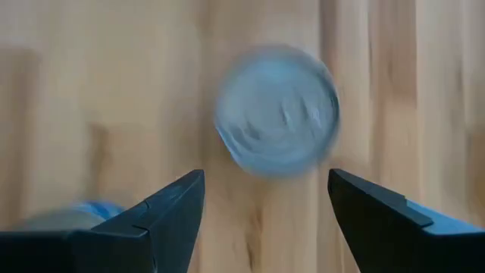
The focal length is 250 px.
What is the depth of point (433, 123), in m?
0.209
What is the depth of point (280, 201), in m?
0.194
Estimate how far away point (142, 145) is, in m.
0.187
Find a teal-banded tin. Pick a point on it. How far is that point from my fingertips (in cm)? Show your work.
Where the fingertips would meet: pixel (271, 179), depth ≈ 10.9 cm
Teal-banded tin: pixel (278, 117), depth ≈ 16.7 cm
Forward = object depth - fingertip depth = 16.7 - 10.9 = 5.8 cm
Right of the fingertips ≈ 1.1 cm
Down from the fingertips ≈ -3.1 cm
Total distance = sqrt(forward^2 + right^2 + down^2) = sqrt(5.8^2 + 1.1^2 + (-3.1)^2) = 6.7 cm
